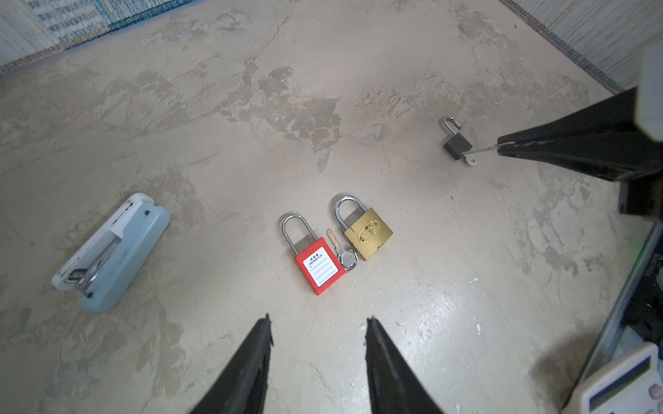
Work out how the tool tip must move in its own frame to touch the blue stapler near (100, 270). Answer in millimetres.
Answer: It's 202 millimetres left, 66 millimetres down and 108 millimetres forward in the gripper's frame.
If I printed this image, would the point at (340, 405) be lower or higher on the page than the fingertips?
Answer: The point at (340, 405) is lower in the image.
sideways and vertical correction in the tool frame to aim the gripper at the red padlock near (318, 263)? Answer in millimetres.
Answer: The alignment correction needed for the red padlock near (318, 263) in the gripper frame is 3 millimetres right and 82 millimetres down.
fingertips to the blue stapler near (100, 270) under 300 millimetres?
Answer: Yes
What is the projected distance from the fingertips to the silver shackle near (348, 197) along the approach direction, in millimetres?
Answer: 202 millimetres from the fingertips.
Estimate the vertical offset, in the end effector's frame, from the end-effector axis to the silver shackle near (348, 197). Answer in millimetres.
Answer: Shift 41 millimetres down.
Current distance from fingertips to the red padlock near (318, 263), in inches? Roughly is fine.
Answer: 6 inches from the fingertips.
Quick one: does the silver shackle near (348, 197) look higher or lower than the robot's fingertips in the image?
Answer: The silver shackle near (348, 197) is higher in the image.
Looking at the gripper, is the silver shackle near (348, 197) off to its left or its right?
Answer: Looks like right.
